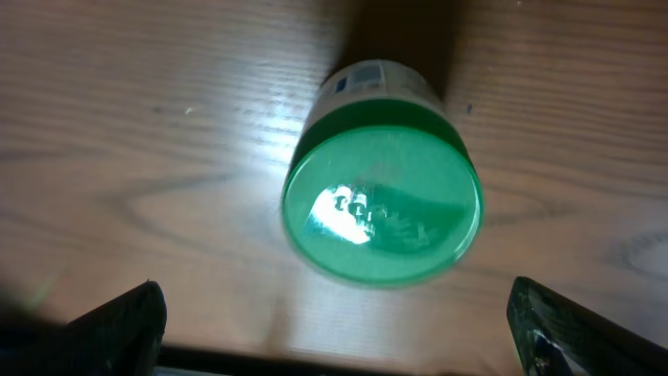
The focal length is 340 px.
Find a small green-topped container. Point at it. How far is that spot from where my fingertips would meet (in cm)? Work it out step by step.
Where the fingertips would meet: at (330, 310), depth ≈ 9.5 cm
Small green-topped container: at (383, 204), depth ≈ 10.7 cm
Forward = object depth − fingertip depth = 10.7 − 9.5 = 1.2 cm
Right of the fingertips ≈ 1.7 cm
Down from the fingertips ≈ -2.9 cm
Distance = √(forward² + right² + down²) = √(1.2² + 1.7² + (-2.9)²) = 3.6 cm
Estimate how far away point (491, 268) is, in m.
0.230
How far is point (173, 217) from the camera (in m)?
0.229
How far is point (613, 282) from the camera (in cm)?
22.7
